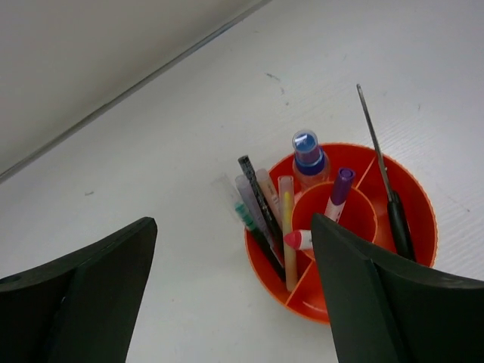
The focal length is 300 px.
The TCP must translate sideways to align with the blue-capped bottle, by 6 centimeters to the right.
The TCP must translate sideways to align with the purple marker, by 8 centimeters to the right.
